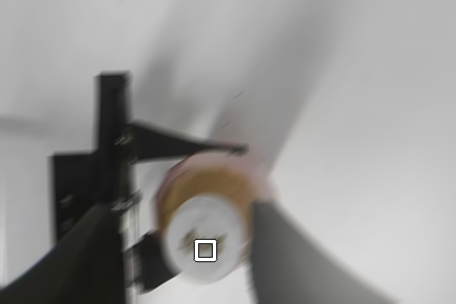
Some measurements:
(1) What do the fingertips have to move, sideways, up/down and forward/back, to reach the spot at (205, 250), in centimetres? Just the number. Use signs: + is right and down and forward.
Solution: +0.8, +2.1, +1.8
